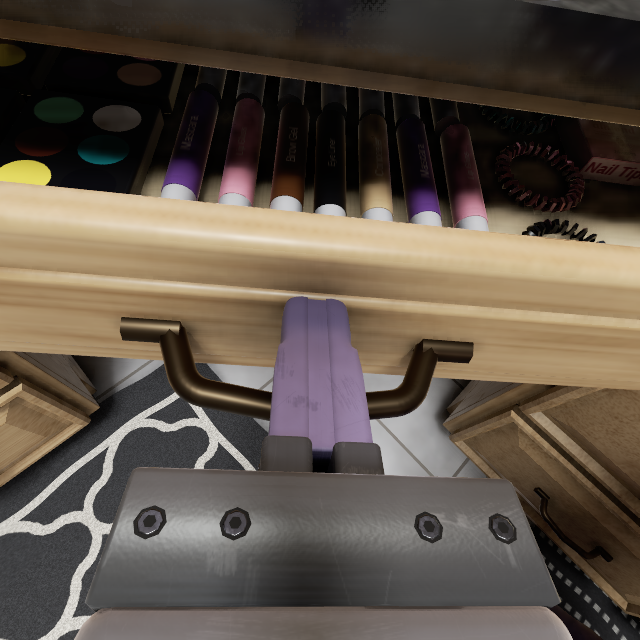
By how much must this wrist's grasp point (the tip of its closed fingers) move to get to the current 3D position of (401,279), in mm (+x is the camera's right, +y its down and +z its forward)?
(27, -11, -15)

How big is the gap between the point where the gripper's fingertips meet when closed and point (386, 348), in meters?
0.040

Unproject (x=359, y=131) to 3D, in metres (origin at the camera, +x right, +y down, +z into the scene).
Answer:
(0.024, -0.116, 0.236)

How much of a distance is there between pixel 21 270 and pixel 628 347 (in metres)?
0.213

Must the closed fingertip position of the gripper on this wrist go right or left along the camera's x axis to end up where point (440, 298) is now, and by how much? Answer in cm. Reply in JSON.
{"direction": "right", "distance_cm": 4.1}

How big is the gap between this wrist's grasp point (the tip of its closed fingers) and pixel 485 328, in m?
0.062

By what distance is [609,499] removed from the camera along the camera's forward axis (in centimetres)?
49.6

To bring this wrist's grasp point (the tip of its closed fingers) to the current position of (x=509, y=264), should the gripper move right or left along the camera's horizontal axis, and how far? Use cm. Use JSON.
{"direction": "right", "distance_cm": 5.7}

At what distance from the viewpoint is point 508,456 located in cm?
60.3

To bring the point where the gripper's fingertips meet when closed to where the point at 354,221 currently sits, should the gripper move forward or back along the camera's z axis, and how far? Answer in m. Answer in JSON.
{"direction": "back", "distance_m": 0.020}

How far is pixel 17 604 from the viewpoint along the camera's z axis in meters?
0.614

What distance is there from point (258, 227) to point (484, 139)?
23.0cm

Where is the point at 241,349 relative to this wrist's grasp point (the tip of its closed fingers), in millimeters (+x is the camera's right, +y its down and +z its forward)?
(-31, 14, 29)

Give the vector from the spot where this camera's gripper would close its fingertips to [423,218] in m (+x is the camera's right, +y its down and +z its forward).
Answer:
(0.057, -0.052, 0.072)

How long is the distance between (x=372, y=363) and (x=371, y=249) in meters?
0.076

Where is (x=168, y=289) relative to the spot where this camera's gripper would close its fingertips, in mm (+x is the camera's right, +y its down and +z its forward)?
(-45, -8, -12)

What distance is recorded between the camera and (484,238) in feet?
0.371

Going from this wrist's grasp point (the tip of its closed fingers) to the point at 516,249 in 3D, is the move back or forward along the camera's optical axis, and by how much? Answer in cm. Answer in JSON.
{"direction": "back", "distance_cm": 1.8}

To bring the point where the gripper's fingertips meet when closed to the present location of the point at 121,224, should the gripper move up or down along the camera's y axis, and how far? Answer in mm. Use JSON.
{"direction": "up", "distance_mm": 23}

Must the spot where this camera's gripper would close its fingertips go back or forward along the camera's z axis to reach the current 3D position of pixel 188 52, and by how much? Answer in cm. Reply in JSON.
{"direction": "forward", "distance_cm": 2.1}
